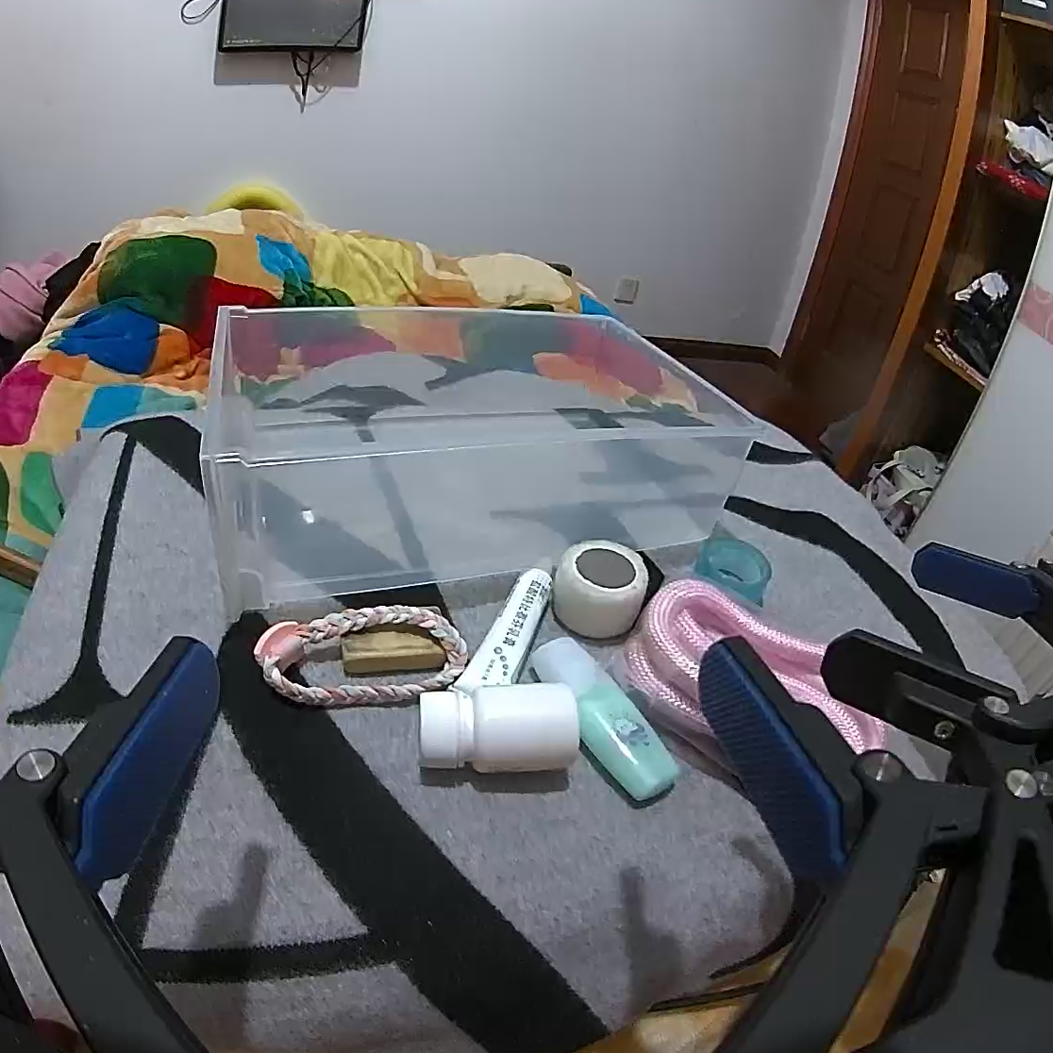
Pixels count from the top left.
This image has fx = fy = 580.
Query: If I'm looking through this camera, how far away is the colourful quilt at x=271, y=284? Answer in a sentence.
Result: In this image, the depth of the colourful quilt at x=271, y=284 is roughly 0.731 metres.
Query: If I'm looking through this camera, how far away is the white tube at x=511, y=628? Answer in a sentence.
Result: In this image, the depth of the white tube at x=511, y=628 is roughly 0.215 metres.
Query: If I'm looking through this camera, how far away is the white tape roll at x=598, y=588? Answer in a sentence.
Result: In this image, the depth of the white tape roll at x=598, y=588 is roughly 0.220 metres.
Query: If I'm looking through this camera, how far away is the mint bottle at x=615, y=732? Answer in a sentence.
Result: In this image, the depth of the mint bottle at x=615, y=732 is roughly 0.176 metres.
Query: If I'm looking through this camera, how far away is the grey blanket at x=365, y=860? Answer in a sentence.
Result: In this image, the depth of the grey blanket at x=365, y=860 is roughly 0.141 metres.
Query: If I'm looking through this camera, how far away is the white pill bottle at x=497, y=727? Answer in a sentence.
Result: In this image, the depth of the white pill bottle at x=497, y=727 is roughly 0.162 metres.
